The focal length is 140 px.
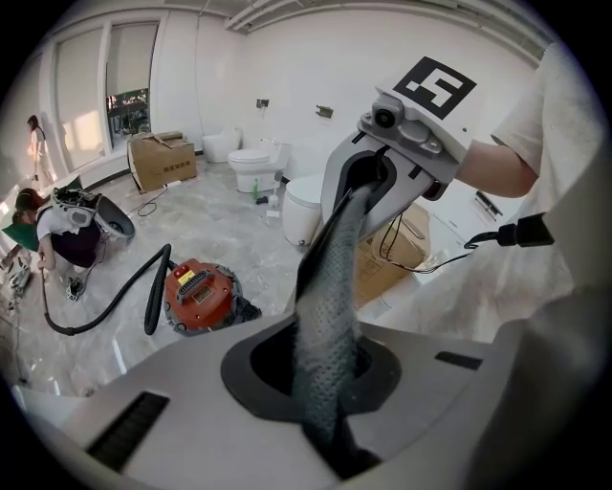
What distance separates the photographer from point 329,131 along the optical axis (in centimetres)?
134.1

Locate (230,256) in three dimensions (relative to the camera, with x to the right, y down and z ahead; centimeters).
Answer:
(-54.4, 10.9, 100.9)

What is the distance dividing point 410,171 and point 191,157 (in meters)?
2.310

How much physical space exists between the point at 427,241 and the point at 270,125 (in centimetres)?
233.3

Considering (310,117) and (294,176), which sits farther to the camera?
(294,176)

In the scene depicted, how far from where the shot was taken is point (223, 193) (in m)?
1.533

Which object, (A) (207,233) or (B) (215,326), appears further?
(A) (207,233)

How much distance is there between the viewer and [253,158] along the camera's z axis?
1362 millimetres

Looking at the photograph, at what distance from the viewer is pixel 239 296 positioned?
47.1 centimetres

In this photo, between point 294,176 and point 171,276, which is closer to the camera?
point 171,276

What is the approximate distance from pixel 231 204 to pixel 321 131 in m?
1.292

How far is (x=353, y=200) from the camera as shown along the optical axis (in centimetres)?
11.8

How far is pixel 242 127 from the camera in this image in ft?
6.731

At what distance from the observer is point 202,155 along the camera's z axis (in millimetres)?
2267

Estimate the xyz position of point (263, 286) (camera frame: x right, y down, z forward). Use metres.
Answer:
(-0.270, 0.297, 0.926)

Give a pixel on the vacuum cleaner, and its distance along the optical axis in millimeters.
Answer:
(198, 295), 390 millimeters

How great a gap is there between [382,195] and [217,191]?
188.8 cm

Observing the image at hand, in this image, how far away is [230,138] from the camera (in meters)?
1.980
